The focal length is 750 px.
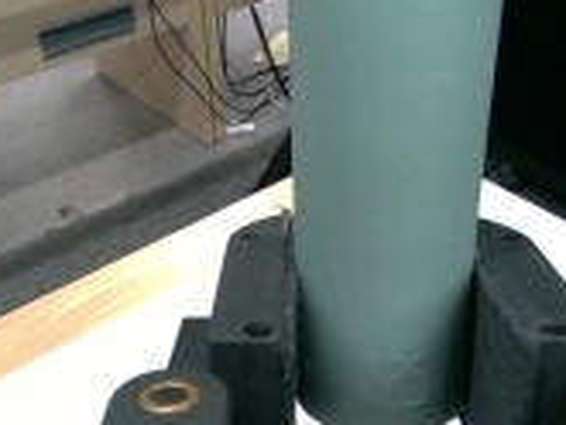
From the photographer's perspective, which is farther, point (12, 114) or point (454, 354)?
point (12, 114)

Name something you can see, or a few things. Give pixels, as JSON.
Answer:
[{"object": "teal-handled wire whisk", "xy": [399, 114]}]

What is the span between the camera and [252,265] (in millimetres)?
94

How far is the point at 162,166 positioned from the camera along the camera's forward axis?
1787 millimetres

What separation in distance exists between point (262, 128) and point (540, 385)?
72.64 inches

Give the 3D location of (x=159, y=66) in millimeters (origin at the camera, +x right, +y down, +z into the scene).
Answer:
(-300, -354, 1829)

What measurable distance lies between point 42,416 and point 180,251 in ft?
0.589

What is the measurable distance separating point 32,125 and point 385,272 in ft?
6.580

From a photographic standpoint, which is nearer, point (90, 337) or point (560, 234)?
point (90, 337)

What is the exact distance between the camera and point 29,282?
147.5cm

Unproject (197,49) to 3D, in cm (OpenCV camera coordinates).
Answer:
(-19.1, -36.4, 168.3)

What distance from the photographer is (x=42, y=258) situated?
1.529 m

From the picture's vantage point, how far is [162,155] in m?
1.823

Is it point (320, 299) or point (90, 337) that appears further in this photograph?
point (90, 337)

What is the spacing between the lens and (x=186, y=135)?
6.190 feet

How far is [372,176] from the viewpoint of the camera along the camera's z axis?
8.3 centimetres

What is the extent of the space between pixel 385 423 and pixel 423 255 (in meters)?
0.023

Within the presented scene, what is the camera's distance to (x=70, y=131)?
75.83 inches
